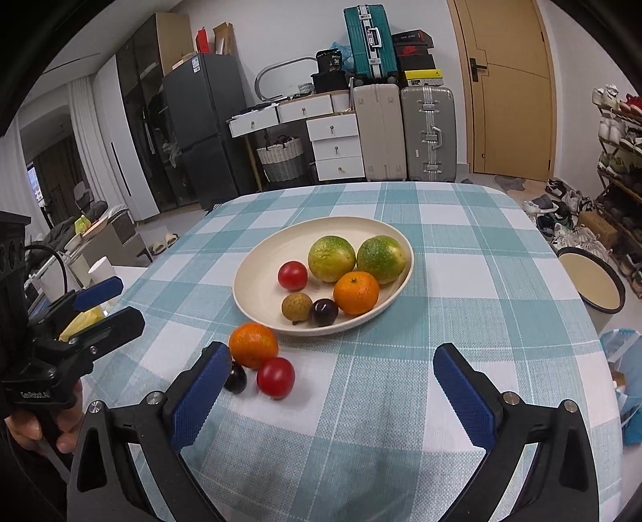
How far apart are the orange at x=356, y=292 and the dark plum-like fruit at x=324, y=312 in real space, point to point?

About 33 mm

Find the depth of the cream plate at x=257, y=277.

About 298 mm

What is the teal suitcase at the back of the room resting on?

Two grey upright suitcases

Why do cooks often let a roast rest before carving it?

So it keeps its juices

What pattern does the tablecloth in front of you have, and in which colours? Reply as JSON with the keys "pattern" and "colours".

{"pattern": "checked", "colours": ["light blue-green", "white"]}

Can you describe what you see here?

Black gripper jaws with blue pads are in front of a table with a checked cloth, where a shallow dish holds several round fruits and a few more lie beside it, with suitcases, a dark fridge and a shoe rack in the room behind.

